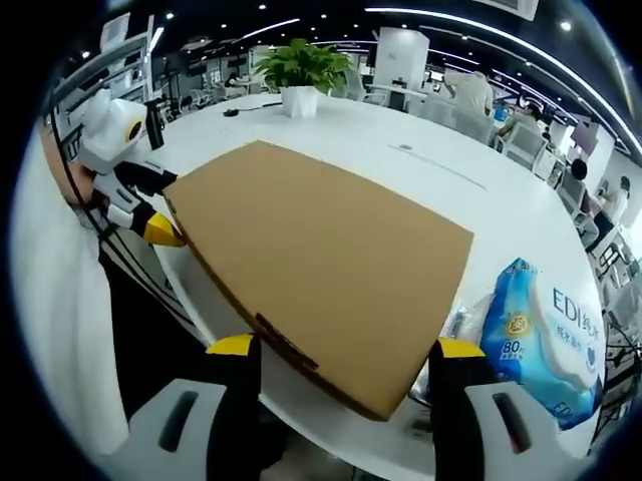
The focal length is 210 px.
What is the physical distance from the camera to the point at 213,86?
349.3 centimetres

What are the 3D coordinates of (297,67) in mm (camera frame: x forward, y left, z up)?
(515, 133, 597)

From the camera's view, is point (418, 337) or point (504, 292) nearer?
point (418, 337)

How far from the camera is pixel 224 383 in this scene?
61 mm

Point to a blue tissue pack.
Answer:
(541, 336)

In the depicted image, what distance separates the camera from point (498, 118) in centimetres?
260.8

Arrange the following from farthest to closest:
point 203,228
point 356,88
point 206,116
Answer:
1. point 356,88
2. point 206,116
3. point 203,228

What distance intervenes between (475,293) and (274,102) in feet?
4.162

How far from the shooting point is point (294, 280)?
11.0 cm

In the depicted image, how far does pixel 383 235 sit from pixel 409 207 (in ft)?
0.142

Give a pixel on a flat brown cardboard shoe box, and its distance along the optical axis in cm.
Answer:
[321,262], 11.9 cm

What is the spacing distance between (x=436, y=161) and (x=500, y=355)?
52.0 centimetres

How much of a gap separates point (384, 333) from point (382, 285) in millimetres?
27

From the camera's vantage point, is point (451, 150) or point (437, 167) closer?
point (437, 167)

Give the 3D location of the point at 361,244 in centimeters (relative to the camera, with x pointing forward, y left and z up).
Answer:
(13.0, -1.5, 0.0)

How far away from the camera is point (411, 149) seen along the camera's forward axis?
1.697 feet

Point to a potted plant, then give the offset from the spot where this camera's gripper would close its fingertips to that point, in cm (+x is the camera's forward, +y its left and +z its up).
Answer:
[301, 68], offset (39.7, 13.2, 65.6)

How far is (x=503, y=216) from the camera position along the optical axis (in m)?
0.344

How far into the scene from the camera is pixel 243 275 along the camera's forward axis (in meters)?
0.111

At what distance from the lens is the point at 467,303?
0.696ft
